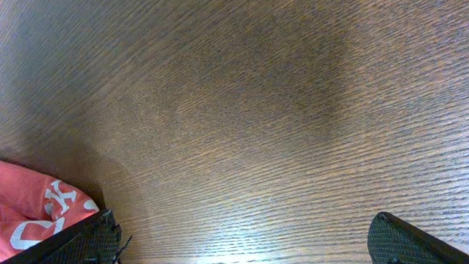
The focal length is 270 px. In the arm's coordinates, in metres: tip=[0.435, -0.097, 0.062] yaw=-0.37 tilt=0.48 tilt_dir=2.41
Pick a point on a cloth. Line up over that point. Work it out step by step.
Cloth: pixel (29, 205)
Where the gripper would land: (296, 158)
Offset right in the image: about -0.272 m
Offset up in the image: about -0.096 m
Image right, in the arm's axes = (cos(yaw), sin(yaw)) = (cos(-0.37), sin(-0.37)) = (0.932, -0.362)
Image up, in the arm's axes = (-sin(yaw), cos(yaw)) = (0.362, 0.932)
Move = offset right * image right + offset up * image up = -0.272 * (0.932, -0.362) + (-0.096) * (0.362, 0.932) = (-0.288, 0.009) m
Goal = tip + move = (0.435, -0.097) + (-0.288, 0.009) = (0.147, -0.088) m
Distance to move = sqrt((-0.288)^2 + 0.009^2) = 0.288 m
Already lined up (within 0.02 m)? 0.288 >= 0.02, so no
